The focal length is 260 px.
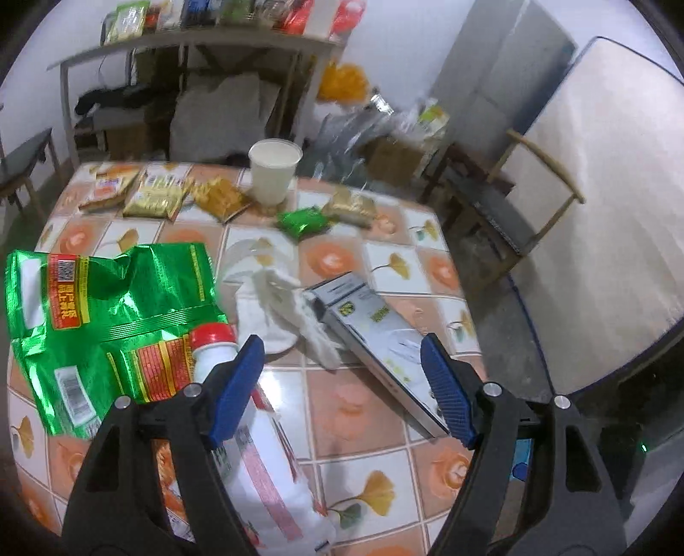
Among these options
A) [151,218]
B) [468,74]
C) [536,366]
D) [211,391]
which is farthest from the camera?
[468,74]

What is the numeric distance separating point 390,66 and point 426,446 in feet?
7.25

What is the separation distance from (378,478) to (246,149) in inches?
58.13

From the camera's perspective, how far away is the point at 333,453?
8.06 inches

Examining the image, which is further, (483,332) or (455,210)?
(455,210)

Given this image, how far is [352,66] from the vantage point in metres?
1.33

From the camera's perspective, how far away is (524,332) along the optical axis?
3.640ft

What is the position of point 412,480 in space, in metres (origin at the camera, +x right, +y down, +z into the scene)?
(0.071, 0.213, 0.201)

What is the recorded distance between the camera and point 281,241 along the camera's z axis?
0.35m

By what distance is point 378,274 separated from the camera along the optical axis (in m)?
0.37

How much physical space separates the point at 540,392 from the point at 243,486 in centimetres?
135.4

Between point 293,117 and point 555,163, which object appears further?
point 293,117

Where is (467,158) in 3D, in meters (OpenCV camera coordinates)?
(0.614, -0.566, 1.104)

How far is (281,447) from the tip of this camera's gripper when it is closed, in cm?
9.5

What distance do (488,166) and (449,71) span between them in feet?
3.23

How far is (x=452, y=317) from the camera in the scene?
1.183 ft

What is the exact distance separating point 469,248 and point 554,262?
1.692 feet

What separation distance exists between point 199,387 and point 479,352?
0.38 meters

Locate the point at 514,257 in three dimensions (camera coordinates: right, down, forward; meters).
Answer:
(0.564, -0.053, 0.736)

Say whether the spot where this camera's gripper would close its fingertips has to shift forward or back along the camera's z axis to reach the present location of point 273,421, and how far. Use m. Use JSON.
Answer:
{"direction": "forward", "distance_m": 0.031}

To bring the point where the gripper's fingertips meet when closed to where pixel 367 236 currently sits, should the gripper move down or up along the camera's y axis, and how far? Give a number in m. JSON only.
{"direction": "up", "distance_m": 0.093}

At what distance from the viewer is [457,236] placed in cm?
141.4

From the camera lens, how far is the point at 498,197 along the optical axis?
960mm

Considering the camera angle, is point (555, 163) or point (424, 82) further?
point (424, 82)

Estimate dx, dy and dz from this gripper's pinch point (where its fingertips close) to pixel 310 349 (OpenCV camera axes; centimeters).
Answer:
(-3.5, 4.6, 13.8)

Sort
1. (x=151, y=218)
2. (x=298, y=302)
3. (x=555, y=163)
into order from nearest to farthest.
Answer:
(x=298, y=302) < (x=151, y=218) < (x=555, y=163)

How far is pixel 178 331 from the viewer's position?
18.7 cm
